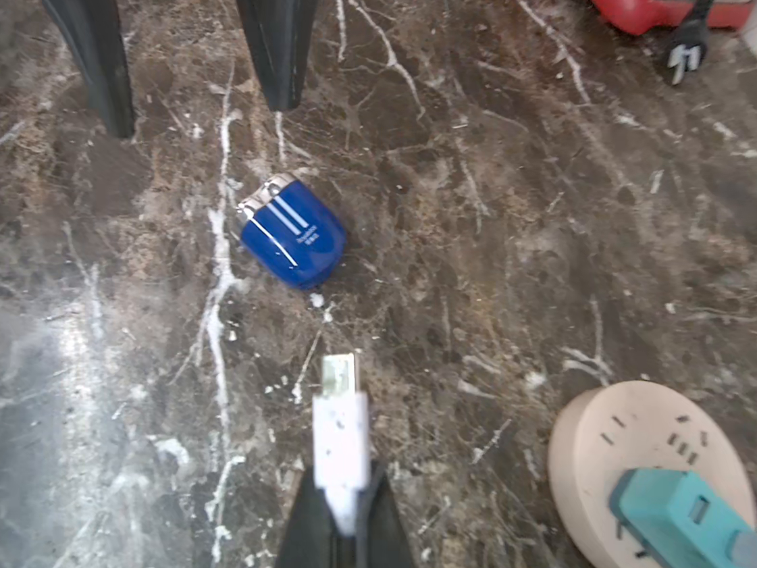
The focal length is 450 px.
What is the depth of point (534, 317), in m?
0.310
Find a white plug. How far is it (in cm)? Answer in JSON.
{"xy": [340, 437], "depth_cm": 8.1}
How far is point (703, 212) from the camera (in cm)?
36.3
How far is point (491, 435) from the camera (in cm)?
27.5
